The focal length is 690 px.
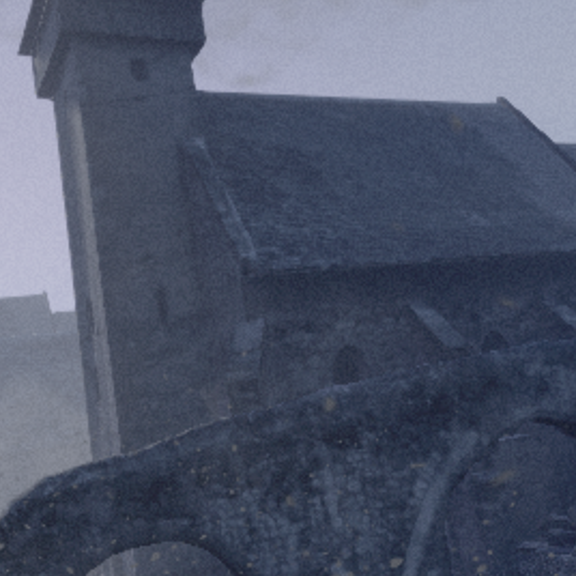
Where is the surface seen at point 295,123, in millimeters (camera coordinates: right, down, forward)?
(171, -4803, 20095)

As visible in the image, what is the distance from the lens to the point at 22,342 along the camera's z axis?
129 feet

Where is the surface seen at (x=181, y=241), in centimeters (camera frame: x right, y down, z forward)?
(-266, -116, 1687)

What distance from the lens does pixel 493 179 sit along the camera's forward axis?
68.9ft

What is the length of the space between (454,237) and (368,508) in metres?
9.20

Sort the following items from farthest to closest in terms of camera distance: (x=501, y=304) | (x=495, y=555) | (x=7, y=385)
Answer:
(x=7, y=385) → (x=501, y=304) → (x=495, y=555)

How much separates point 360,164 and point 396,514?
1107cm

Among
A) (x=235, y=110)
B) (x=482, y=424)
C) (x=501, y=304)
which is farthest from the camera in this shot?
(x=235, y=110)

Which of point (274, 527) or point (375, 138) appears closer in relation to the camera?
point (274, 527)

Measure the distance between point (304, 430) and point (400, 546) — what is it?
2.41 metres

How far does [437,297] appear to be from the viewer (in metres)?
17.1

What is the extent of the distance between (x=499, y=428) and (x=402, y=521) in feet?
7.80

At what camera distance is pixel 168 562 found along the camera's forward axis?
15.2m

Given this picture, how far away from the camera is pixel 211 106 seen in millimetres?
19442

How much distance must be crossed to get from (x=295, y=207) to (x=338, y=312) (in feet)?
9.73

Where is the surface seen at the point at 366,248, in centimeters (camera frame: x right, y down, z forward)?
(182, -96, 1644)

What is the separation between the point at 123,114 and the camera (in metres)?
16.8

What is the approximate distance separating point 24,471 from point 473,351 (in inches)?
957

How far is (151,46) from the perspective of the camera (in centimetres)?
1753

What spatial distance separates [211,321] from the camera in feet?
53.8

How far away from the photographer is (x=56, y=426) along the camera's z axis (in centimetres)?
3442

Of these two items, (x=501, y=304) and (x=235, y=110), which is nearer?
(x=501, y=304)
